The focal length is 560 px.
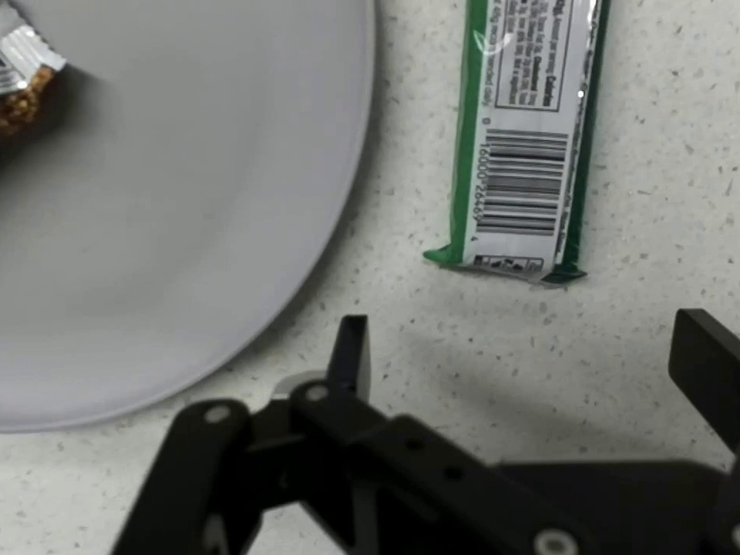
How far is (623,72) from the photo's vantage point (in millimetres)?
178

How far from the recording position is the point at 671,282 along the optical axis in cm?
19.8

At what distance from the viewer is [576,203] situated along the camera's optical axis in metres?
0.171

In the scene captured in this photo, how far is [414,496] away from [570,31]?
0.137 meters

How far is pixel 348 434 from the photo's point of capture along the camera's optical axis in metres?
0.098

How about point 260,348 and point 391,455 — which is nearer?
point 391,455

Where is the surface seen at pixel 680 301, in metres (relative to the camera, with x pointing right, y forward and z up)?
(0.115, 0.200, -0.009)

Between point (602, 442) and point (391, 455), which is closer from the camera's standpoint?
point (391, 455)

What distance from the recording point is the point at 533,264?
0.587 ft

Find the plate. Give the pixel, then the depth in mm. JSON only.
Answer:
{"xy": [225, 200], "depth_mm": 197}

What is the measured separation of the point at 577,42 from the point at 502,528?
13.9 cm

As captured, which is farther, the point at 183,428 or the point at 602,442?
the point at 602,442

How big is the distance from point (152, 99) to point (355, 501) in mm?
149

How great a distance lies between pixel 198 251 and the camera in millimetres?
202

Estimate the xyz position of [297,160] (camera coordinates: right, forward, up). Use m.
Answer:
(-0.024, 0.188, 0.039)

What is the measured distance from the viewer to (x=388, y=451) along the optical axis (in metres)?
0.088

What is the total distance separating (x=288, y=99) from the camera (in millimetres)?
184

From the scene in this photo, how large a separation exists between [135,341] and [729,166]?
219 millimetres
